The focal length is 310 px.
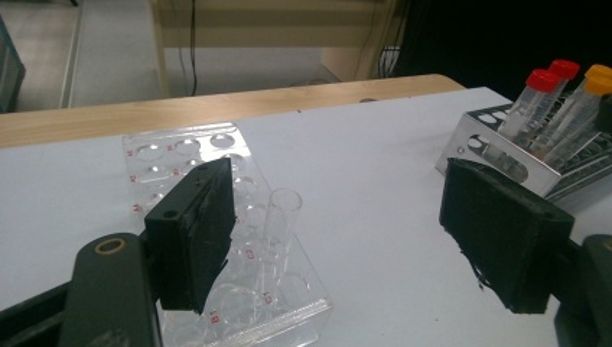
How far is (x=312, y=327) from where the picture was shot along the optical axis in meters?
0.153

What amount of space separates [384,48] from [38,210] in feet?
5.996

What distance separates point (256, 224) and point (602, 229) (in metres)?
0.370

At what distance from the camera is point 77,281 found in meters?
0.055

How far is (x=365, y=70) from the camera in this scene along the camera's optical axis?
6.038 feet

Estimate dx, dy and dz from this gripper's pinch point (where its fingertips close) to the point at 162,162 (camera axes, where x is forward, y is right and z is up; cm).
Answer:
(8.8, -10.1, 0.9)

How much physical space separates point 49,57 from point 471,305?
2.402 metres

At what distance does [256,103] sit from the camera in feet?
1.485

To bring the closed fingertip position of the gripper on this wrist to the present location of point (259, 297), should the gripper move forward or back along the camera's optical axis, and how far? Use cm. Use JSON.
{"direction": "forward", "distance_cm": 3.0}

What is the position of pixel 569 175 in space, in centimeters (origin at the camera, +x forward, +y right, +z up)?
(27.0, 22.9, -0.2)

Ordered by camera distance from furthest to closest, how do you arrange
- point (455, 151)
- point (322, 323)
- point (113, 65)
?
point (113, 65) > point (455, 151) > point (322, 323)

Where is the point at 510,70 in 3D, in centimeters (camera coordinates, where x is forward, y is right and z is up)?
(106.9, 70.4, 35.5)

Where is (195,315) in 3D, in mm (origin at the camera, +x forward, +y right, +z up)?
(132, -46, -60)

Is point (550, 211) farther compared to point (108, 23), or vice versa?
point (108, 23)

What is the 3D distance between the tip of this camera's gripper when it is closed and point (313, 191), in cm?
19.1

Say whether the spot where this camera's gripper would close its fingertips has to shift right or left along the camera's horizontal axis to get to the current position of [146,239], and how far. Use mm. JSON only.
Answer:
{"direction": "left", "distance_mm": 45}

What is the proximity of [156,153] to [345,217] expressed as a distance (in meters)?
0.163

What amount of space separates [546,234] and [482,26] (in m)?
1.342

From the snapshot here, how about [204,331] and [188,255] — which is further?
[204,331]

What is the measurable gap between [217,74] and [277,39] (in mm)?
611

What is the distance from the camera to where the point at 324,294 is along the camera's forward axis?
0.483 feet

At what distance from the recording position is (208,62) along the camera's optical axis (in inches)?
81.50

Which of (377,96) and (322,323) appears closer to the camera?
(322,323)

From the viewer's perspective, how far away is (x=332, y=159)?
345 millimetres

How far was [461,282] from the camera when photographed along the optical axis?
249mm

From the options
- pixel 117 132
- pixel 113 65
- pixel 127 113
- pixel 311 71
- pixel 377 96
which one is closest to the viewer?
pixel 117 132

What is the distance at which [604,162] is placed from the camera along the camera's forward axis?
31.3 centimetres
